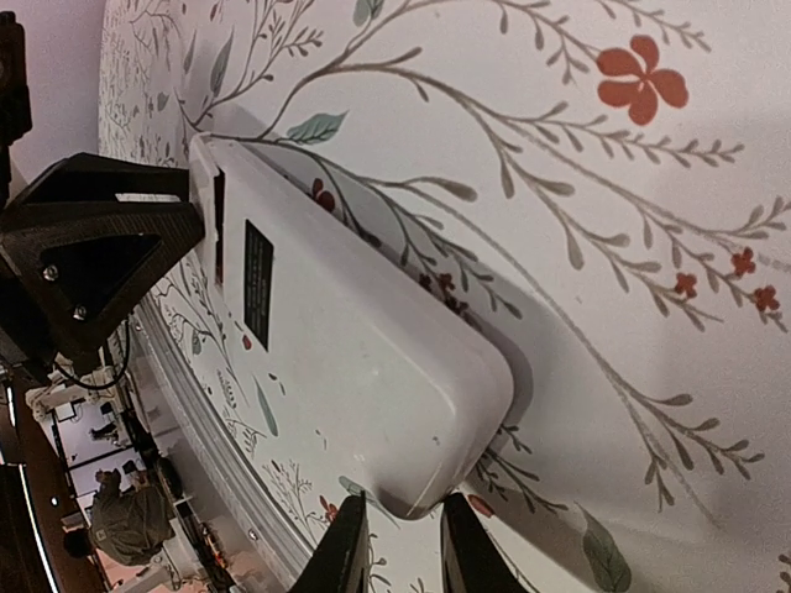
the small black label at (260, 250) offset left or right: left 1.5 in
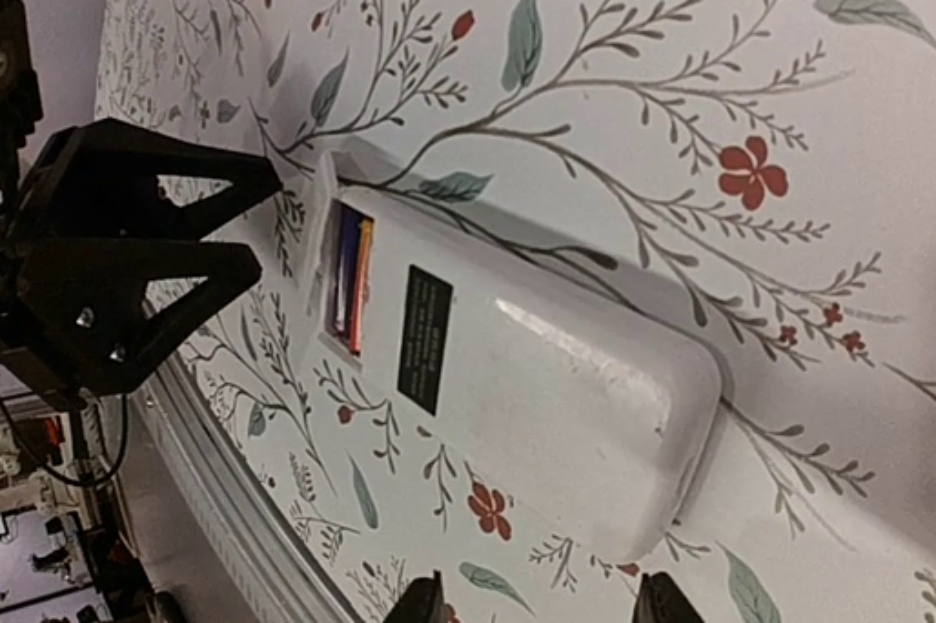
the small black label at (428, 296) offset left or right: left 1.0 in
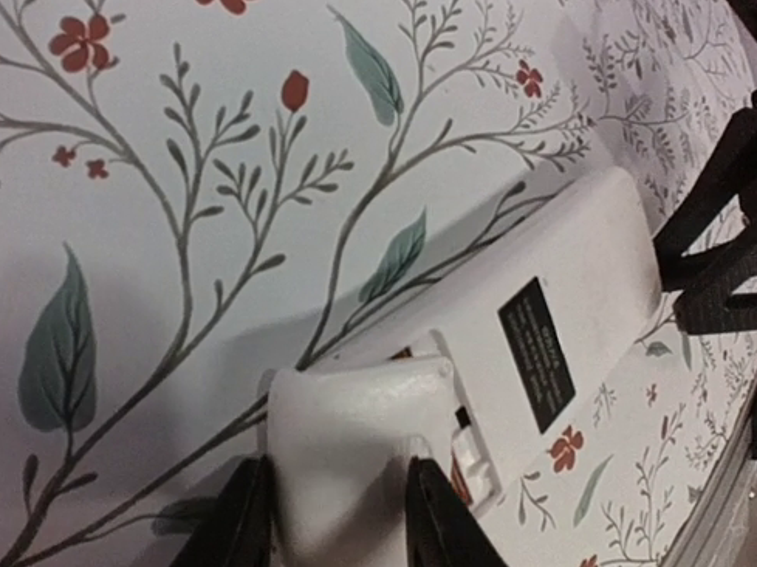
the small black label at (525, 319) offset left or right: right 1.7 in
